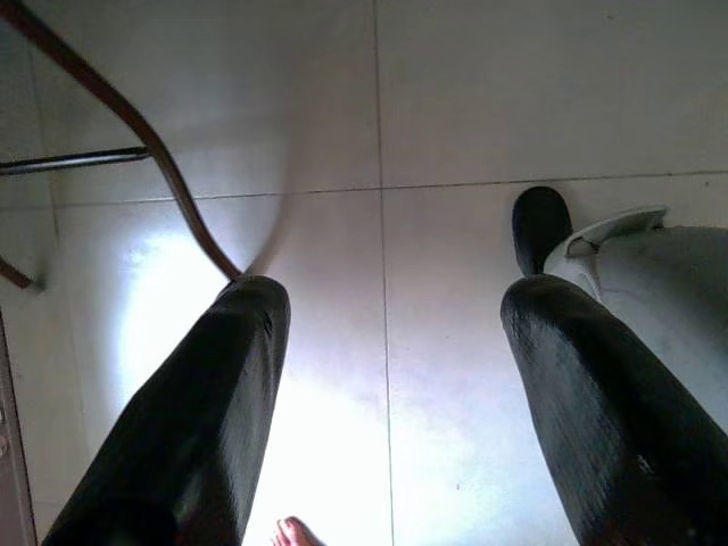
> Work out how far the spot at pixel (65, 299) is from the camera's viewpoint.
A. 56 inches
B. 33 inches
B.
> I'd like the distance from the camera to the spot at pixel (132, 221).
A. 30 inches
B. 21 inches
A.
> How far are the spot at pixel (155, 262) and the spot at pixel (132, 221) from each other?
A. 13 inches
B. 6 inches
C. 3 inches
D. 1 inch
C.
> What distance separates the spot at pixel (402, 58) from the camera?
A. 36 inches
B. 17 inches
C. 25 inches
C.
